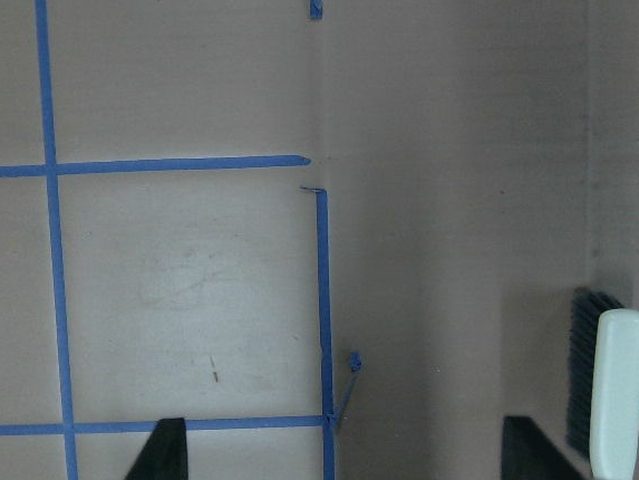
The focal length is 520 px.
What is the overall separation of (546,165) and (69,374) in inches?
18.53

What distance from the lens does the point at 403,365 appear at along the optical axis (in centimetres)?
47.4

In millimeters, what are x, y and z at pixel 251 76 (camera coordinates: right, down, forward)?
(-60, -144, 454)

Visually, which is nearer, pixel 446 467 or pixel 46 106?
pixel 46 106

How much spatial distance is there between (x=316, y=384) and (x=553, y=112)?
32.3 centimetres

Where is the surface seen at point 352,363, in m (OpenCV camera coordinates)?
(0.030, 0.112, 0.471)

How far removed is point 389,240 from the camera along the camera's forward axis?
46.6cm

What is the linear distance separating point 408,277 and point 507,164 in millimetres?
133

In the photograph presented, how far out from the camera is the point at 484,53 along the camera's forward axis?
456 millimetres

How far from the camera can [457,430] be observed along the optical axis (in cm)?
47.9

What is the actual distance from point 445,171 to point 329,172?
0.338 feet

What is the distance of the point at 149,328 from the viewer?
18.40 inches

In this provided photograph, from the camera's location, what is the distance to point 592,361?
0.472m

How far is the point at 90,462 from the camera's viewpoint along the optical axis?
18.69 inches

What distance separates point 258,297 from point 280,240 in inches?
2.19

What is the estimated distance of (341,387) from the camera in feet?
1.555

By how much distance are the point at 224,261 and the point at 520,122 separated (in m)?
0.290

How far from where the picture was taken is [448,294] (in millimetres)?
470

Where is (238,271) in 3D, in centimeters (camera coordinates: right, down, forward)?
(-7.4, 2.9, 46.5)
